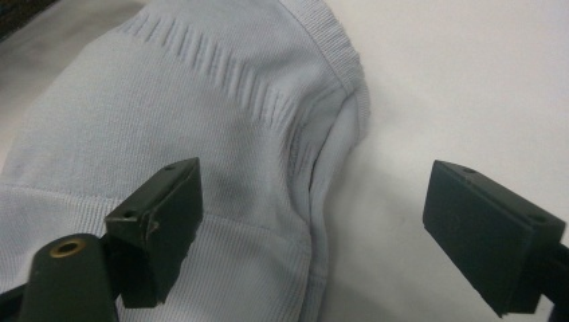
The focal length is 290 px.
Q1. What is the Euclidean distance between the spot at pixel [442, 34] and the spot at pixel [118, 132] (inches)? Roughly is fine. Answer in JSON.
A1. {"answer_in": 8}

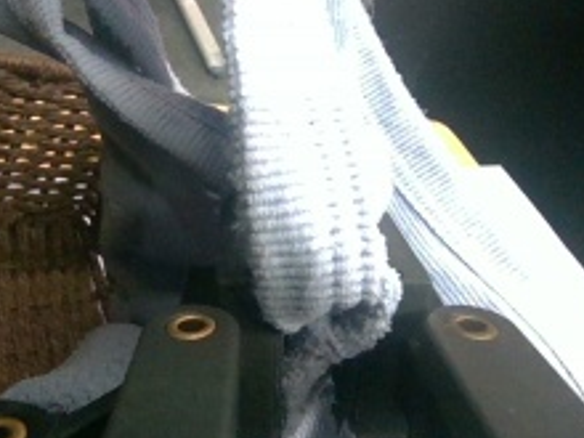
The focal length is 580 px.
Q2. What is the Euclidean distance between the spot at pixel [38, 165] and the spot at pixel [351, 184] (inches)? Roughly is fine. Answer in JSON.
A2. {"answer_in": 10}

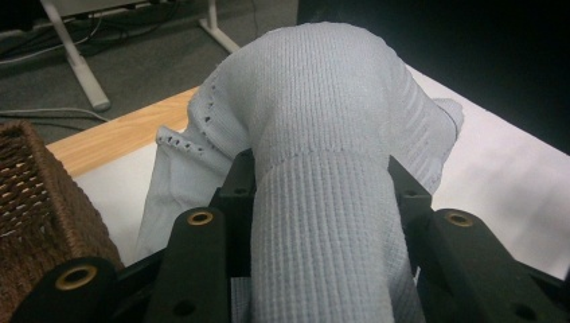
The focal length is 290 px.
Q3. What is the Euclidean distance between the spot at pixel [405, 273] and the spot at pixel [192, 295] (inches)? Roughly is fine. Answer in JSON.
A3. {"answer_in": 2}

